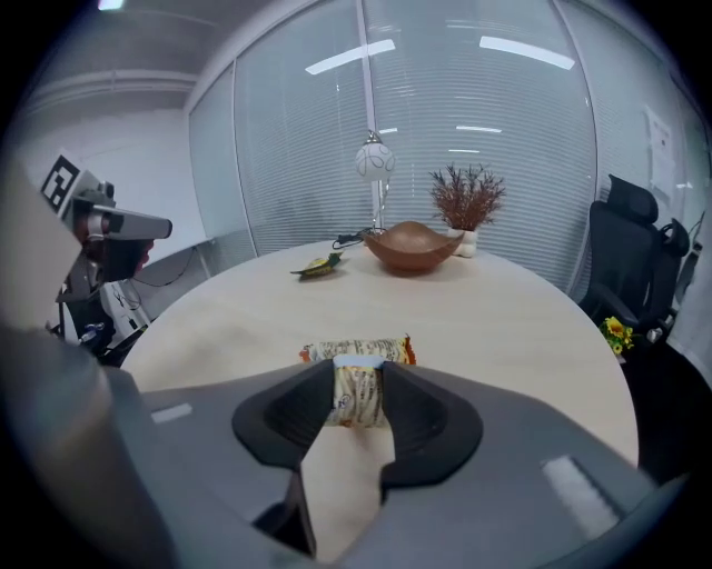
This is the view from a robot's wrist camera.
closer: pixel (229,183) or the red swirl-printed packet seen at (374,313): Not found.
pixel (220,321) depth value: 26.2 centimeters.
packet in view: Yes.
